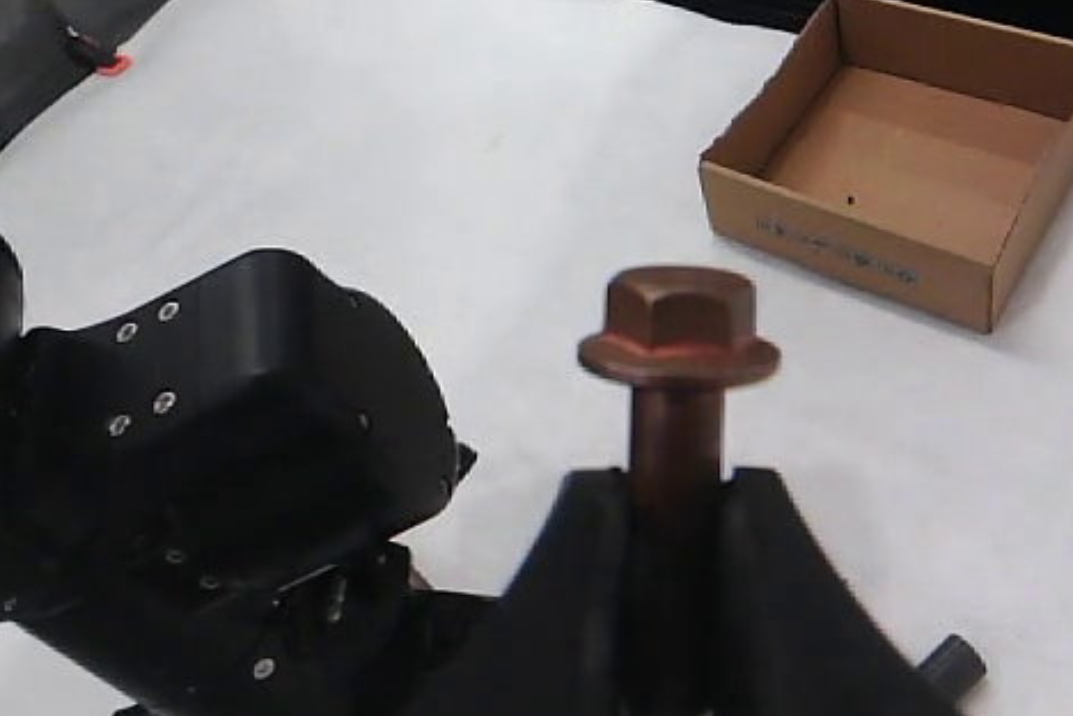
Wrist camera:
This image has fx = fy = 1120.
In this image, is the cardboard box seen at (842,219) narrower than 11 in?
yep

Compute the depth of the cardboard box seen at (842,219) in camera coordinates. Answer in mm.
around 506 mm

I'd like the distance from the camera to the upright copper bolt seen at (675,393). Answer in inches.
around 4.1 in

